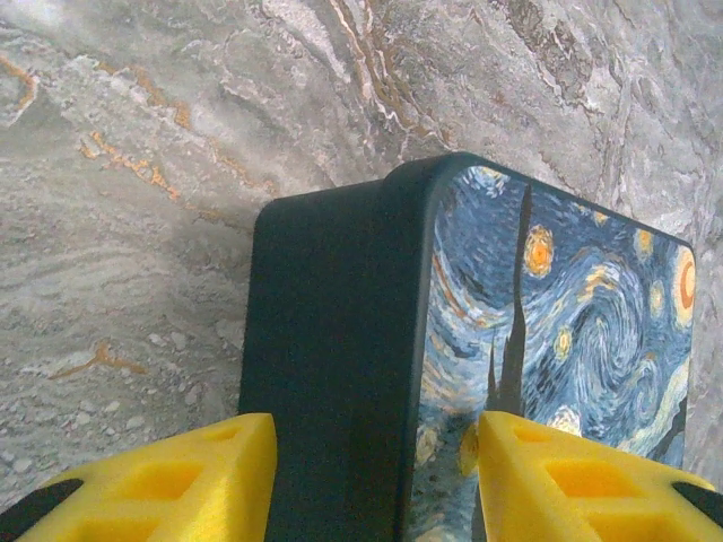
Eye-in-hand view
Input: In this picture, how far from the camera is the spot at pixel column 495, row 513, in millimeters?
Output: 79
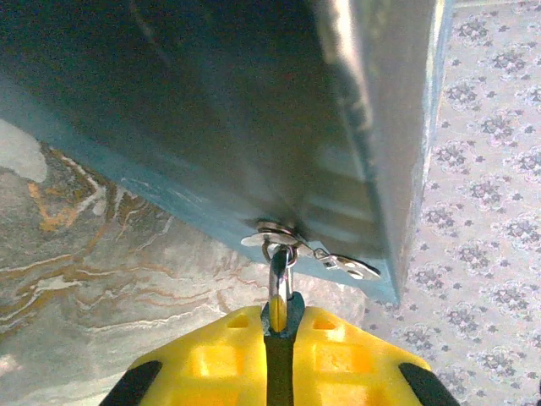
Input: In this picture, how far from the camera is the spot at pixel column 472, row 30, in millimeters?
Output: 601
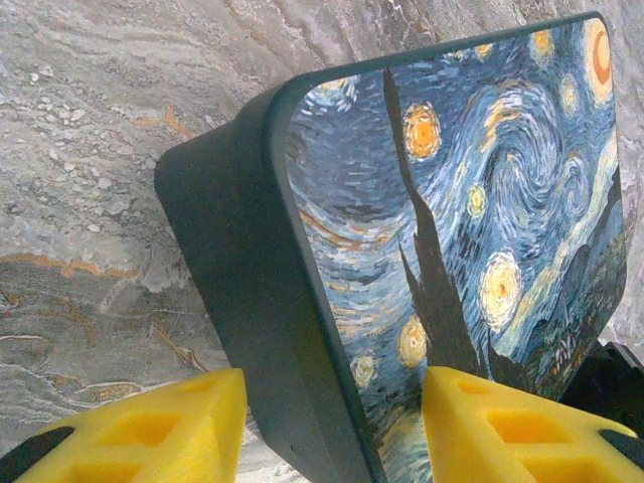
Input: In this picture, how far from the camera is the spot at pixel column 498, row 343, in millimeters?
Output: 113
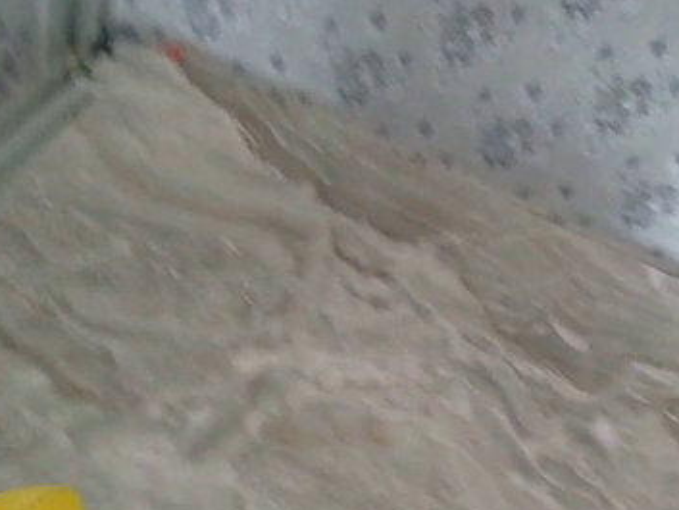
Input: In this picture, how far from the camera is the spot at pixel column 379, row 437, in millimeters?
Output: 388
